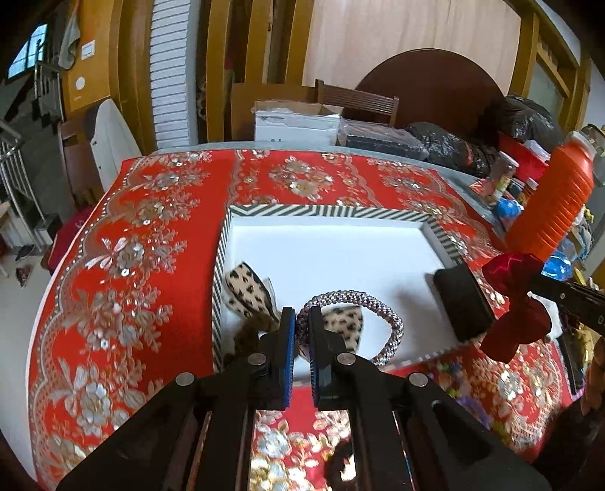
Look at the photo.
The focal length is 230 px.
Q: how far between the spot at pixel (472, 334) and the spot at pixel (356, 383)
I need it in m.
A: Somewhere around 0.249 metres.
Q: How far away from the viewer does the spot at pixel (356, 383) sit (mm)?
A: Roughly 67 millimetres.
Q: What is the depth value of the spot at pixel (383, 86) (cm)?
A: Around 89.8 centimetres.
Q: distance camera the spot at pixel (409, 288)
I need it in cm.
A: Maybe 28.6 centimetres.
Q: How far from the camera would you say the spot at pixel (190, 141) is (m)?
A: Close to 0.961 metres.
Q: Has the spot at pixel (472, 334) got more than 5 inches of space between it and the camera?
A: yes
